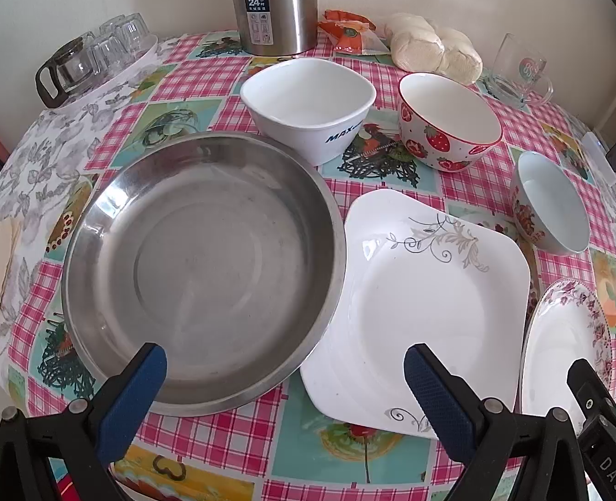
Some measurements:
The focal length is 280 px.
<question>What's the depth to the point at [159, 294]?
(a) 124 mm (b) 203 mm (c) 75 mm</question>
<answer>b</answer>
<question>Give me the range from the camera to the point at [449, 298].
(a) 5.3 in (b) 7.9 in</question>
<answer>b</answer>
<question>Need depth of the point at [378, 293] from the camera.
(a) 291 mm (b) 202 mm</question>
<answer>b</answer>
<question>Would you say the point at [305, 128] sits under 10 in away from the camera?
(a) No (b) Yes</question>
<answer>b</answer>
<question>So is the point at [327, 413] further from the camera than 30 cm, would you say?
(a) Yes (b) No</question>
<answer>b</answer>
